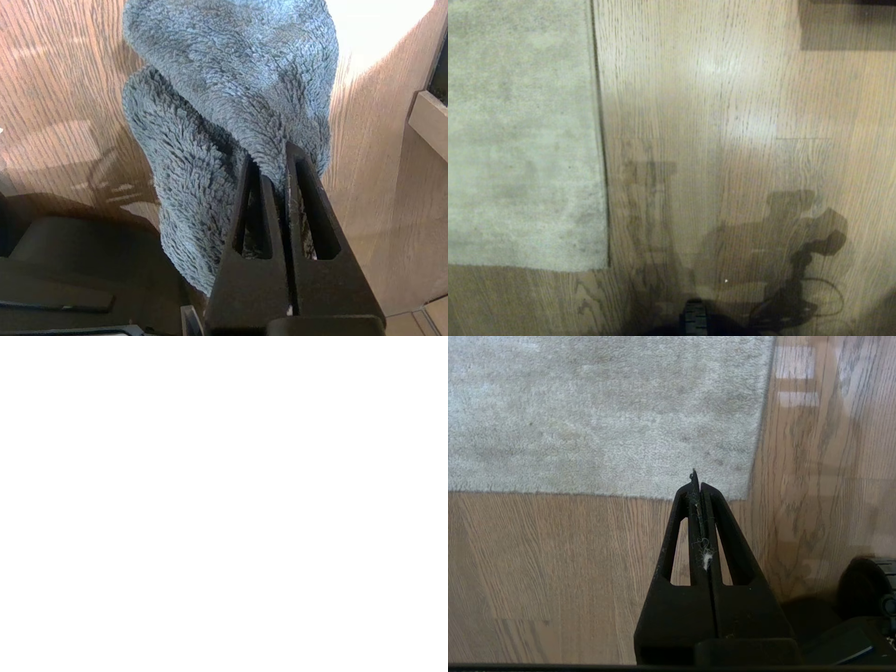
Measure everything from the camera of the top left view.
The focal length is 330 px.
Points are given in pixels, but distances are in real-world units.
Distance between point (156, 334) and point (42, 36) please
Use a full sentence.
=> The 3D distance between point (156, 334) and point (42, 36) comes to 35.8 centimeters.
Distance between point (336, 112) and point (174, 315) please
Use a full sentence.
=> The 3D distance between point (336, 112) and point (174, 315) comes to 37.6 centimeters.
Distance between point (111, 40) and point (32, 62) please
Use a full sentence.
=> The 3D distance between point (111, 40) and point (32, 62) comes to 9.3 centimeters.
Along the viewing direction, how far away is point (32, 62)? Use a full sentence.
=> From the viewpoint of this photo, point (32, 62) is 38.8 centimeters away.
